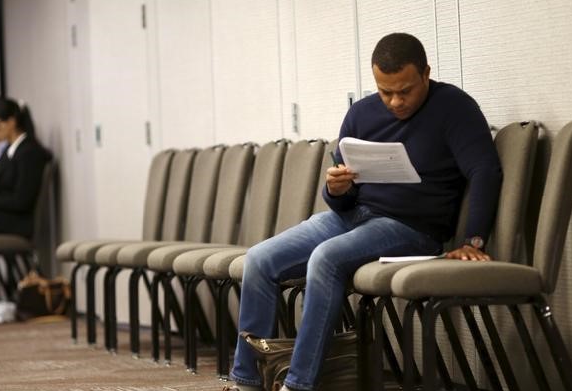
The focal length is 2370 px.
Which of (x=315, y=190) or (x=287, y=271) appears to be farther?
(x=315, y=190)

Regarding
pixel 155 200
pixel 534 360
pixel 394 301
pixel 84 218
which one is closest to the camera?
pixel 534 360

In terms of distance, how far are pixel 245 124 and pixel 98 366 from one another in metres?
1.63

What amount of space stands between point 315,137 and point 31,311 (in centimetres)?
481

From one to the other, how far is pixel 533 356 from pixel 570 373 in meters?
0.33

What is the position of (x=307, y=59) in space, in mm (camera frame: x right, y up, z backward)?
(98, 624, -10875)

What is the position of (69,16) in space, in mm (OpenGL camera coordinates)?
(-1435, 1184, -15683)

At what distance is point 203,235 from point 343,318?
7.68ft

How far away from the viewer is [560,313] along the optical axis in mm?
8098

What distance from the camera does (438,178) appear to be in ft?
26.6

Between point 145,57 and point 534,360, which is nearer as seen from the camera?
point 534,360

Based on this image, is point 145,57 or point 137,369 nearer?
point 137,369

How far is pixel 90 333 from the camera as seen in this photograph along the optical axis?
1239 centimetres

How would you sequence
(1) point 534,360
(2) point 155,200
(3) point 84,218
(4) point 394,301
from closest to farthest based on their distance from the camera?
(1) point 534,360
(4) point 394,301
(2) point 155,200
(3) point 84,218

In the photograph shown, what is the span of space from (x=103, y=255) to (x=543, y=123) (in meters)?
4.05

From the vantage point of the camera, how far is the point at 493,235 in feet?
26.9

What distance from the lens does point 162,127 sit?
13394mm

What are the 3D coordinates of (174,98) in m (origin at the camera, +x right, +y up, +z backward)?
(-0.62, 0.54, -13.16)

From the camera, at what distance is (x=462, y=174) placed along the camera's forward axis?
814 centimetres

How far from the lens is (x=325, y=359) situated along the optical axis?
8.02m

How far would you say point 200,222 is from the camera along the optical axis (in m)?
11.8

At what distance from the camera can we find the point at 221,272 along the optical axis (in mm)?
9668

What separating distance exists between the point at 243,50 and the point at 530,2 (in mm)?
3816
